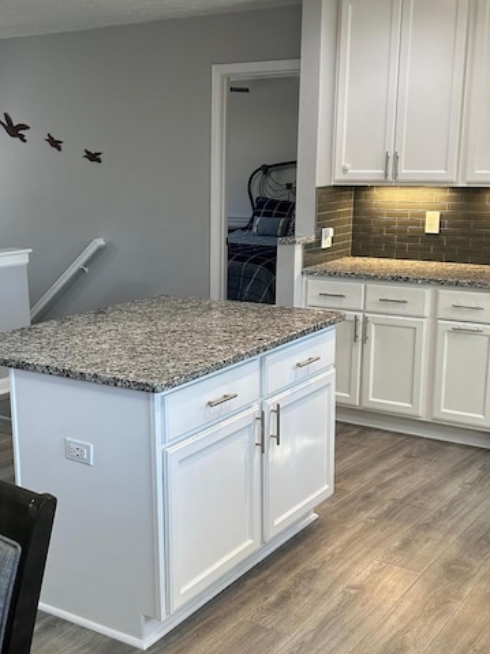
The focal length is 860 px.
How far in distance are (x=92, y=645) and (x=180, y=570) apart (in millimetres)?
384

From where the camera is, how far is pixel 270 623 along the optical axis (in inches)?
113

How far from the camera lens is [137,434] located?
2.55m

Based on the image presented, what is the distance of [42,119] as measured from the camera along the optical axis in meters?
6.51

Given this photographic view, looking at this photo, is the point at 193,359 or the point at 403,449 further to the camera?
the point at 403,449

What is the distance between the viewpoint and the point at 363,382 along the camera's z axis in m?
4.89

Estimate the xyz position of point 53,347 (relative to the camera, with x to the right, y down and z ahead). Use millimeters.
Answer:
(-637, 68, 2813)

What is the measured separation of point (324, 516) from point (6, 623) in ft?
8.10

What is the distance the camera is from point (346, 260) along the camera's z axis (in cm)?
537

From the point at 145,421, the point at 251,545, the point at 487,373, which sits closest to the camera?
the point at 145,421

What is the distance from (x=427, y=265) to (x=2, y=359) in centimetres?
306

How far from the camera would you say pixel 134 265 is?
6253mm

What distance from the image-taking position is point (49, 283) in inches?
264

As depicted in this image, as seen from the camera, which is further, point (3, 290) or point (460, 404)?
point (3, 290)

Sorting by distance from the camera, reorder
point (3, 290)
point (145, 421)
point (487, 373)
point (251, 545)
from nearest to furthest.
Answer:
point (145, 421) → point (251, 545) → point (487, 373) → point (3, 290)

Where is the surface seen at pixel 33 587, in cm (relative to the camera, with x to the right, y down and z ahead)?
(-36, 44, 141)

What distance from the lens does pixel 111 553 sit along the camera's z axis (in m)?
2.69

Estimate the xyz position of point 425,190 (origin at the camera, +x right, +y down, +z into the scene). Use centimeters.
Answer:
(105, -80, 519)

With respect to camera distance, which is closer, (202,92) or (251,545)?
(251,545)

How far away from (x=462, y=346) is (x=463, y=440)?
0.54m

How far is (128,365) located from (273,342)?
58 cm

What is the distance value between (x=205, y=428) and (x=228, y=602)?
2.28ft

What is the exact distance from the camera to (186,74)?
19.1ft
